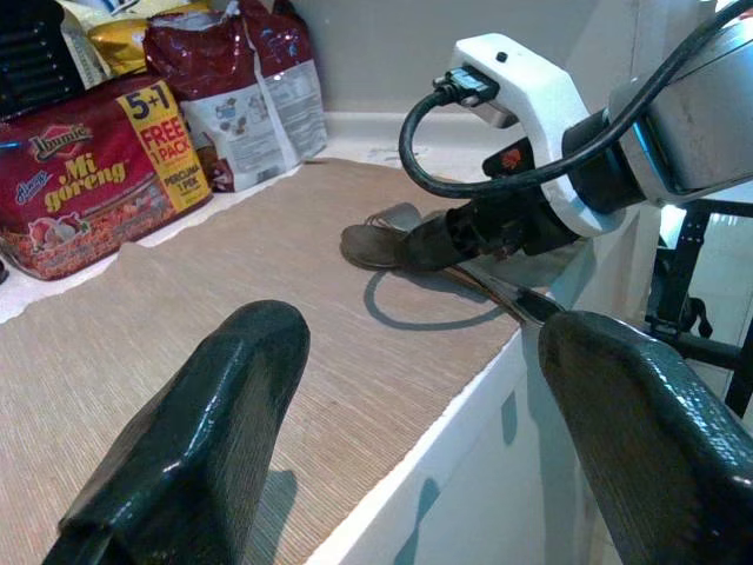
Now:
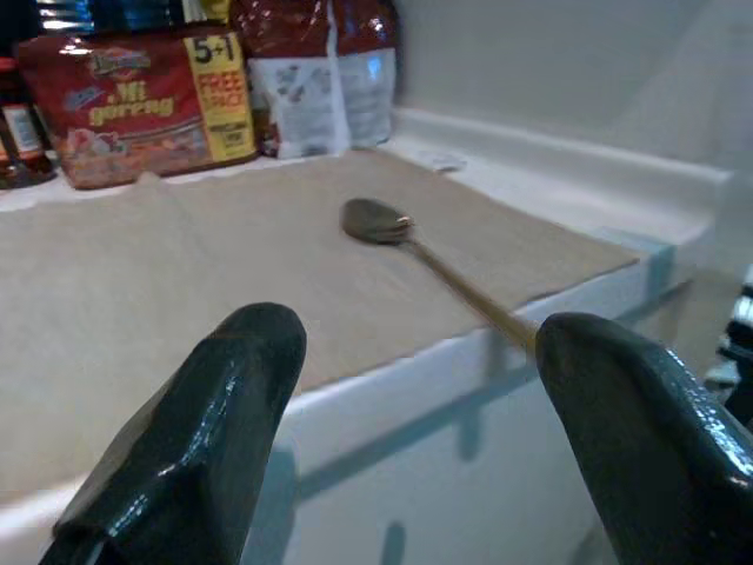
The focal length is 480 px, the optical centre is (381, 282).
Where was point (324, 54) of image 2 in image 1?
[254, 81]
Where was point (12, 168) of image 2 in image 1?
out of view
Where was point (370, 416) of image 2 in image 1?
[490, 396]
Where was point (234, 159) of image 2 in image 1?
[195, 204]
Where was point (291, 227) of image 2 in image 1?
[311, 258]
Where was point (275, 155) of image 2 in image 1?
[232, 189]
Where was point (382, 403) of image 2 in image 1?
[496, 382]
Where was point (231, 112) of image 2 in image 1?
[181, 159]
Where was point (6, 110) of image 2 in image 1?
out of view
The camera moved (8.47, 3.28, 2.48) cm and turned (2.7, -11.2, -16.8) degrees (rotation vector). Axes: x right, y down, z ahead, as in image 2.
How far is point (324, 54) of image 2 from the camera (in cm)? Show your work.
Same point in image 1: (254, 81)
Lens distortion: small
Corrected for the turn = (254, 81) rotated by (-2.7, 11.2, 16.8) degrees = (408, 97)
Shift in x = 408 − 324 = 84 px
Pixels from centre = 408 − 381 = 27 px
Depth = (focal length × move right − pixels from centre × move ahead) ÷ shift = (480 × 8.47 − 27 × 2.48) ÷ 84 = (4065.6 − 66.96) ÷ 84 = 3998.64 ÷ 84 = 47.6 cm
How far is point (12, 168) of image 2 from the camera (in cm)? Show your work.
Same point in image 1: out of view, so can't triangulate
Depth by eye ≈ 43.3 cm
